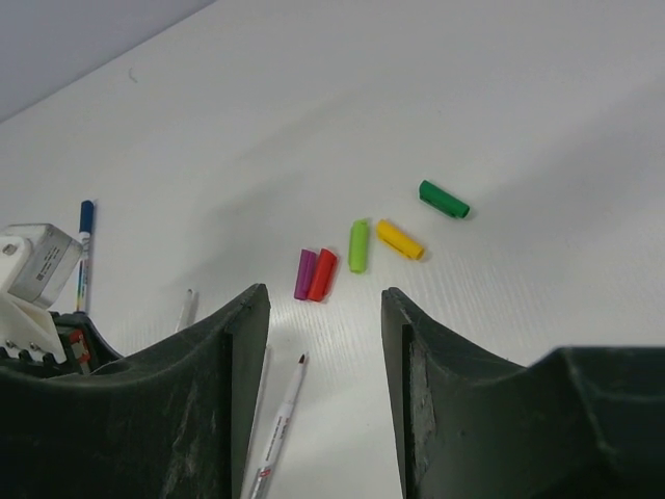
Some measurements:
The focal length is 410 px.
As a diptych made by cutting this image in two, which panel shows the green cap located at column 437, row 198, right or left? right
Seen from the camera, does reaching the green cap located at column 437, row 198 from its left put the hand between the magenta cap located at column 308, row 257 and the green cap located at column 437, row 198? yes
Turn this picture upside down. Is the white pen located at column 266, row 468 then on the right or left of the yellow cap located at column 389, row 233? right
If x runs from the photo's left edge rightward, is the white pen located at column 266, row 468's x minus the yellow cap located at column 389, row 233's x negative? yes
